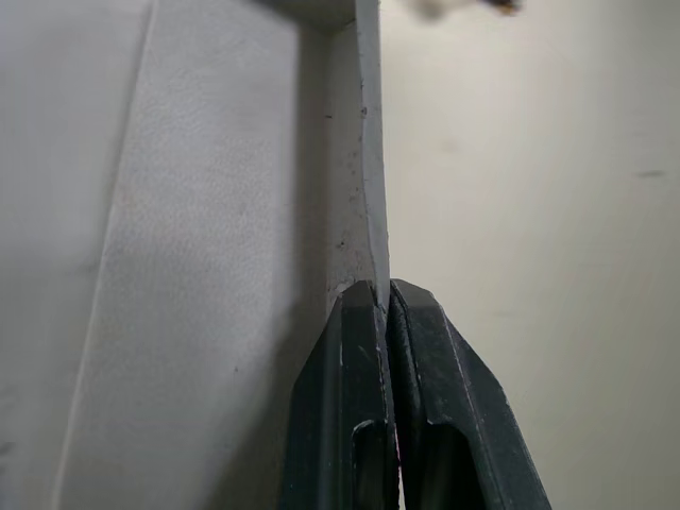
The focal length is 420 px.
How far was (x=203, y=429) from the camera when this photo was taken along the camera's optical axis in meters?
0.084

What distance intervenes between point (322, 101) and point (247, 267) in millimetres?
63

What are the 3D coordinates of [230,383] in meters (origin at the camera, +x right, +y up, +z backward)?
(-0.024, -0.027, -0.088)

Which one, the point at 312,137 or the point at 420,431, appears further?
the point at 312,137

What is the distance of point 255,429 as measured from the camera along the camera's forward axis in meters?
0.079

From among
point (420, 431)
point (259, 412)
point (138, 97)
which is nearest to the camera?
point (420, 431)

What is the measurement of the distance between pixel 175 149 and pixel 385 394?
0.077 meters

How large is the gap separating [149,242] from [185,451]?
0.048 meters

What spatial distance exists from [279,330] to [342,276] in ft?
0.068

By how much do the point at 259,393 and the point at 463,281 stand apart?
5.8cm

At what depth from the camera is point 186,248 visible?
10.2 cm

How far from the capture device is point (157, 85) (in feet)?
0.362

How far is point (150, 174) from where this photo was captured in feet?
0.340

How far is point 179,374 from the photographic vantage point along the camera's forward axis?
0.289ft

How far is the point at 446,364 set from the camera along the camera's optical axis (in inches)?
2.60

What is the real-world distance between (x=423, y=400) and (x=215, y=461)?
43mm

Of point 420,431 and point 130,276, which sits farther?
point 130,276

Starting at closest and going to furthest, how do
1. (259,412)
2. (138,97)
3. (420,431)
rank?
1. (420,431)
2. (259,412)
3. (138,97)

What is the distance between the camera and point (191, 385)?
0.088m

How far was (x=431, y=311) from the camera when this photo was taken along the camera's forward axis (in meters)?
0.079

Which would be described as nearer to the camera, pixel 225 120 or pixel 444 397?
pixel 444 397

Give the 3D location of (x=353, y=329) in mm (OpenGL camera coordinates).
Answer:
(2, -13, -72)

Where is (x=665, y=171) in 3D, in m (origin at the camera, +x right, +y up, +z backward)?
(0.100, 0.026, -0.127)
